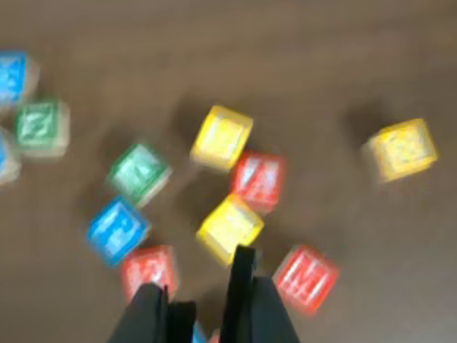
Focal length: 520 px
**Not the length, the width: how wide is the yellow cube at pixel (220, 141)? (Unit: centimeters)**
The yellow cube at pixel (220, 141): about 3.0 cm.

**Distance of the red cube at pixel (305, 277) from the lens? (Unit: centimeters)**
That's 32.9 cm.

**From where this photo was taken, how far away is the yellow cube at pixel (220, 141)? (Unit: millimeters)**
Somewhere near 354 mm.

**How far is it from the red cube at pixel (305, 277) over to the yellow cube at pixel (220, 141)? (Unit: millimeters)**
104 mm or so.

